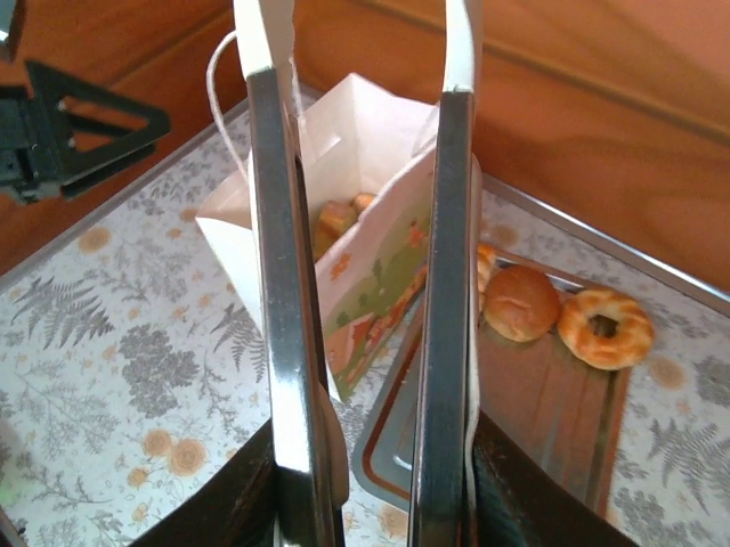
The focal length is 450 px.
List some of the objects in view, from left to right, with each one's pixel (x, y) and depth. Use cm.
- white paper gift bag: [359, 137], 45.9 cm
- round bread bun: [521, 304], 52.5 cm
- metal baking tray: [565, 413], 50.5 cm
- round bread bun: [634, 337], 51.0 cm

